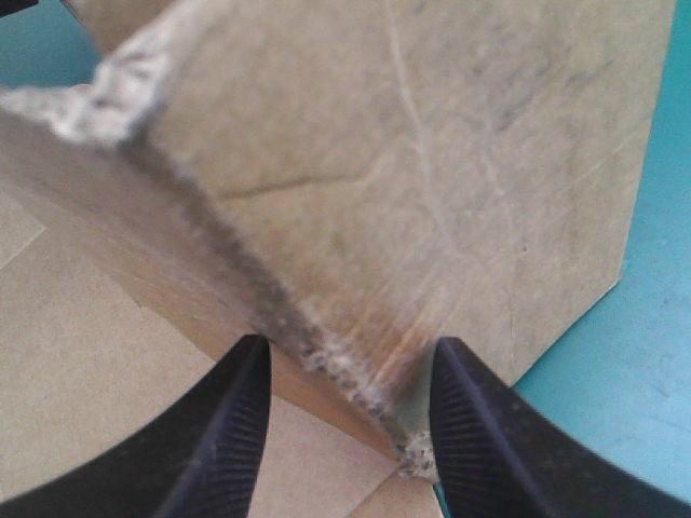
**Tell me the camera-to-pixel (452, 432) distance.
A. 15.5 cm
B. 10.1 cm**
B

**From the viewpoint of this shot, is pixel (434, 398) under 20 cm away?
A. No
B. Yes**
B

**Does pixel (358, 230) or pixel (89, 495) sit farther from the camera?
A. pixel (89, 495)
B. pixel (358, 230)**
B

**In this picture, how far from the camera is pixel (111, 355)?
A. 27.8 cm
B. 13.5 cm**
A

